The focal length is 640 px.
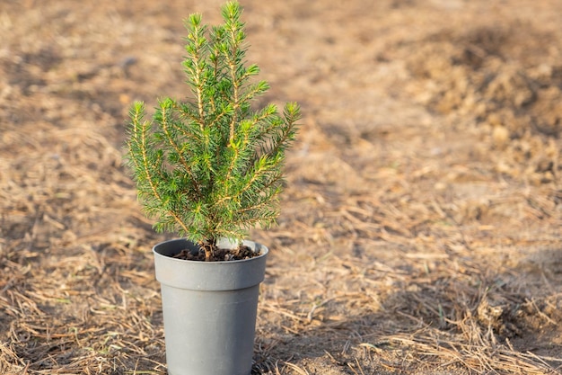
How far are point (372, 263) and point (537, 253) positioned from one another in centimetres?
116

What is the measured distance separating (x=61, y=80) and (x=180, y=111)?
471 cm

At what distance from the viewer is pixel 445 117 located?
281 inches

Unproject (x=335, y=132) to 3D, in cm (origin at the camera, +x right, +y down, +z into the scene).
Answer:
(57, -58, 674)

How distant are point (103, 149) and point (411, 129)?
3191mm

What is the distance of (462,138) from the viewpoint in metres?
6.64

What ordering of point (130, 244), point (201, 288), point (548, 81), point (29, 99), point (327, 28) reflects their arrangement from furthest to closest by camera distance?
point (327, 28) > point (548, 81) > point (29, 99) > point (130, 244) > point (201, 288)

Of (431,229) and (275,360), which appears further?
(431,229)

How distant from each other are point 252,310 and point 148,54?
5641 mm

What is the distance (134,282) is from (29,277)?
25.9 inches

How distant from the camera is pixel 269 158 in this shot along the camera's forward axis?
114 inches

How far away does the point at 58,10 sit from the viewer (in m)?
8.67

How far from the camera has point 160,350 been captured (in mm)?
3400

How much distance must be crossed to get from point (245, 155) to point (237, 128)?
0.69 ft

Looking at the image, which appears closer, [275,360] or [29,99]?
[275,360]

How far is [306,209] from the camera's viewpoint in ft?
17.3

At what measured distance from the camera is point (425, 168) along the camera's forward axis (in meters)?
5.93

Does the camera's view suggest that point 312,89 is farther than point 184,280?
Yes

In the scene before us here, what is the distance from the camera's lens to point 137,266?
433cm

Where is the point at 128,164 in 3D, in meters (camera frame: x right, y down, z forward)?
(-0.69, -0.11, 2.88)

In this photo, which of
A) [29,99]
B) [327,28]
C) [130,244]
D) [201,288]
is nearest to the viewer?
[201,288]

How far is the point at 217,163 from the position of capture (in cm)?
292

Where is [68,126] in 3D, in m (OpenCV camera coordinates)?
(-2.08, -0.60, 6.27)
